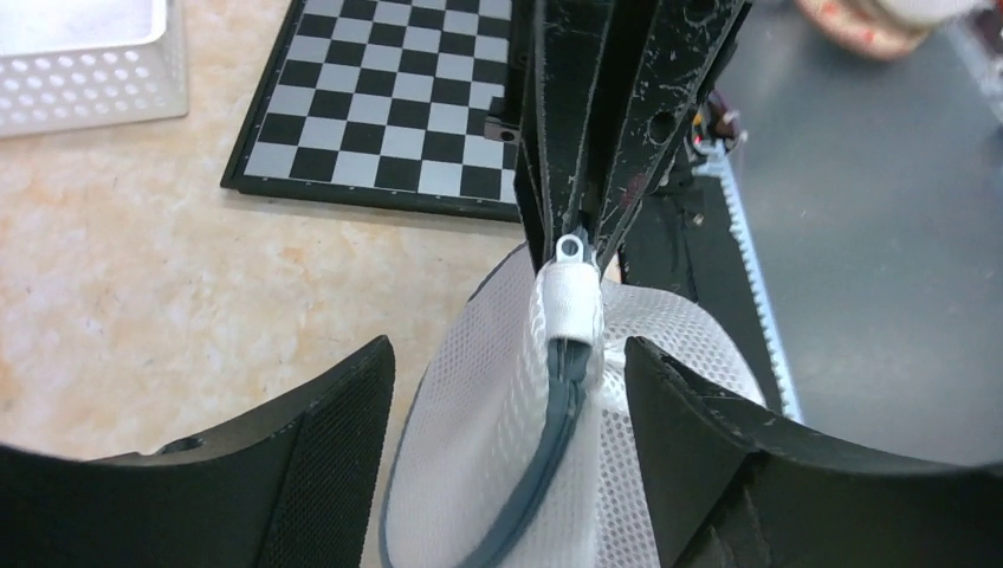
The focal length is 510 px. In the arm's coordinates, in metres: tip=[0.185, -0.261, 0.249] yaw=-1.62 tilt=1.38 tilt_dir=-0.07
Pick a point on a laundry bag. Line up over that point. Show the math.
Laundry bag: at (517, 490)
Spot straight below the gripper: (484, 477)
Offset right in the image ≈ 0.004 m
Offset up in the image ≈ -0.037 m
Image right, in the arm's axes = (cos(yaw), sin(yaw)) = (cos(-1.62), sin(-1.62)) = (-0.049, -0.999)
Image up, in the arm's axes = (-sin(yaw), cos(yaw)) = (0.999, -0.049)
Move = offset right * image right + offset up * image up = 0.004 * (-0.049, -0.999) + (-0.037) * (0.999, -0.049) = (-0.037, -0.002) m
Target = tip + move = (0.185, -0.261) + (-0.037, -0.002) = (0.148, -0.263) m
Distance to move = sqrt((-0.037)^2 + (-0.002)^2) = 0.037 m
Lined up to begin with (within 0.02 m)? 0.037 >= 0.02, so no
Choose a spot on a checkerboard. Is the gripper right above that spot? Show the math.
Checkerboard: at (384, 77)
Spot straight below the gripper: (484, 477)
Offset right in the image ≈ -0.107 m
Offset up in the image ≈ 0.361 m
Image right, in the arm's axes = (cos(yaw), sin(yaw)) = (cos(-1.62), sin(-1.62)) = (-0.049, -0.999)
Image up, in the arm's axes = (-sin(yaw), cos(yaw)) = (0.999, -0.049)
Move = offset right * image right + offset up * image up = -0.107 * (-0.049, -0.999) + 0.361 * (0.999, -0.049) = (0.366, 0.089) m
Target = tip + move = (0.185, -0.261) + (0.366, 0.089) = (0.551, -0.172) m
Distance to move = sqrt(0.366^2 + 0.089^2) = 0.377 m
Lined up (within 0.02 m)? 0.377 >= 0.02, so no
